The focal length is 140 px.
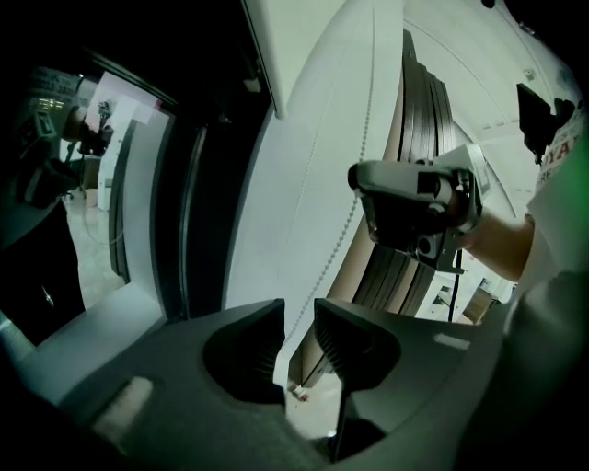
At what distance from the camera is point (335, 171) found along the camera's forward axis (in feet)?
0.840

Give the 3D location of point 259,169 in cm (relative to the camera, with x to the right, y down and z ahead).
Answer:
(-7.3, -12.9, 25.7)

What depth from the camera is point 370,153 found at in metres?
0.242

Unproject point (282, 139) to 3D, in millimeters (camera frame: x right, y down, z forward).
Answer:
(-27, -187, 242)

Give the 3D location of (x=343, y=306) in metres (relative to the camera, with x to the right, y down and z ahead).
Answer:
(0.029, 0.044, 0.076)

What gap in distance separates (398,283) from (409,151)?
1.420ft

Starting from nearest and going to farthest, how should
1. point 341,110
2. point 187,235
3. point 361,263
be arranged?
1. point 341,110
2. point 187,235
3. point 361,263

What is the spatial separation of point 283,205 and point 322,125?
0.596 feet

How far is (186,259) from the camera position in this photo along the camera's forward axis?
302 millimetres

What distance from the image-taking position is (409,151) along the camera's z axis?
280mm

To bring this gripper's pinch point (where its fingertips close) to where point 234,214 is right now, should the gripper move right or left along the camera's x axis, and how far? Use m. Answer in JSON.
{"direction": "left", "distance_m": 0.130}

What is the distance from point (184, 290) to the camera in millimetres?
323

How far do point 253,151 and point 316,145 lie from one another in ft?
0.396

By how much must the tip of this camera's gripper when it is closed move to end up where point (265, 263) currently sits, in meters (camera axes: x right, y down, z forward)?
(-0.077, 0.014, 0.199)

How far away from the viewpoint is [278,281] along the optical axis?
320 mm

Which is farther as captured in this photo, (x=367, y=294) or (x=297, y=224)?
(x=367, y=294)

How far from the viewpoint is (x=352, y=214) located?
11.05 inches

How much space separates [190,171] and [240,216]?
0.155 metres

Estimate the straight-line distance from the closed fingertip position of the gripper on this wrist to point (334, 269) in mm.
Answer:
219

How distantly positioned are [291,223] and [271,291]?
17.7 centimetres

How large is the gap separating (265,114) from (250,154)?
0.082 metres

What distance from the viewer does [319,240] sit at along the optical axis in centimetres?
29.3

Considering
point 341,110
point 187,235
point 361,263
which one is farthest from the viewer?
point 361,263

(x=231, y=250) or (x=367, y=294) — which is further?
(x=367, y=294)

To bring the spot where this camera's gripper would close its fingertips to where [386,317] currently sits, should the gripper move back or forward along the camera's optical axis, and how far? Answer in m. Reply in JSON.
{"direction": "back", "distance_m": 0.055}

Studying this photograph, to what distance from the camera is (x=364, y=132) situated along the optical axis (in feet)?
0.756

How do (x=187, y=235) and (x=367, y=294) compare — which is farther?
(x=367, y=294)
